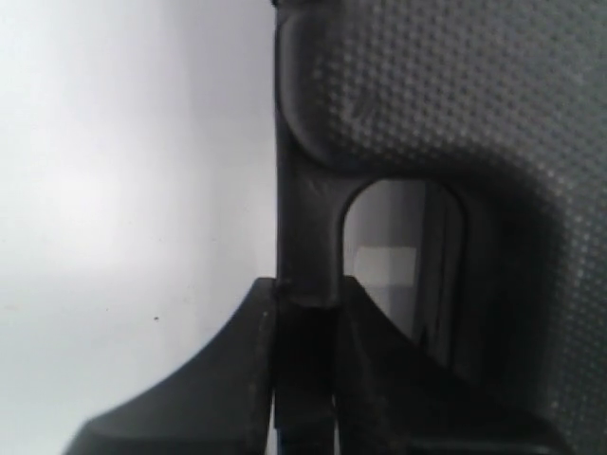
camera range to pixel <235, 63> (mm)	142
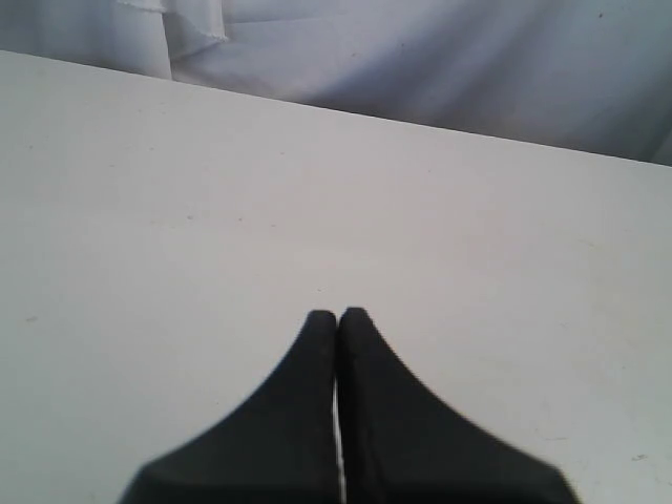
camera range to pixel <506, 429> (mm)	313
